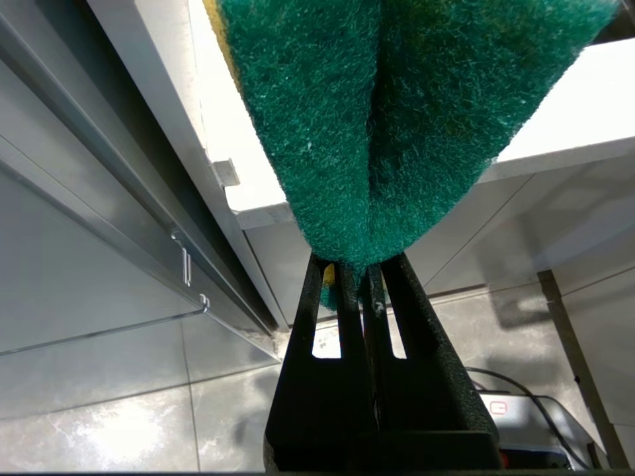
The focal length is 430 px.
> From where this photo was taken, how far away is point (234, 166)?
~35.7cm
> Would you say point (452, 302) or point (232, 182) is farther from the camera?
point (452, 302)
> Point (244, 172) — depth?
~36.7cm
